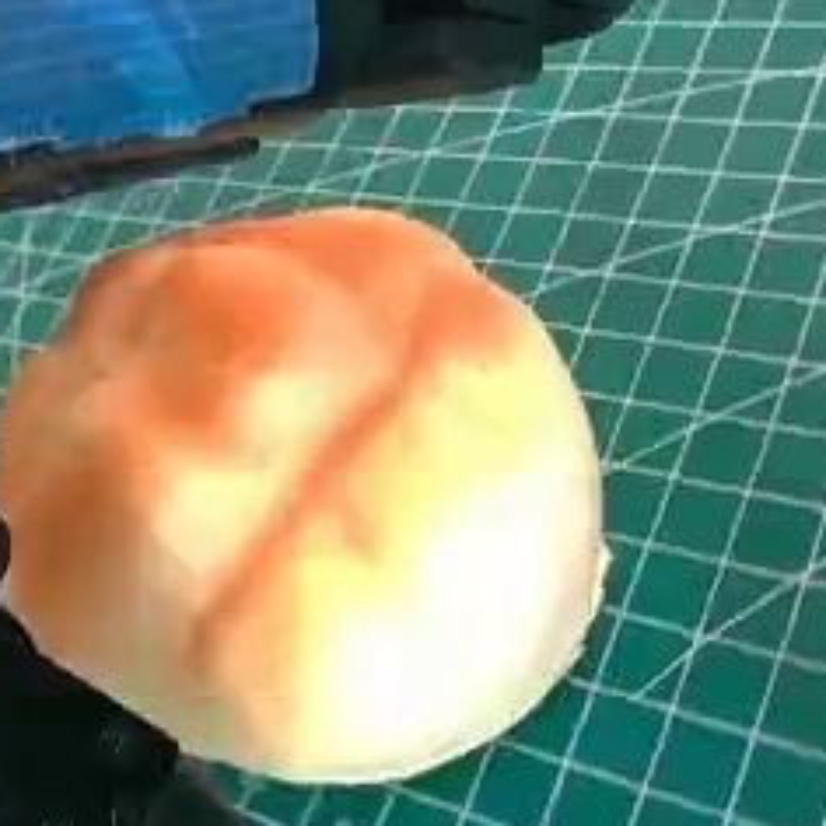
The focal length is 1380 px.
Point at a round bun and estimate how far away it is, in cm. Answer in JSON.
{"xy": [309, 484], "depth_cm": 14.7}
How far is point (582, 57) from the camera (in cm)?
22.5
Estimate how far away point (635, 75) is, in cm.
21.8
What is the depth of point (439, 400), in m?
0.15
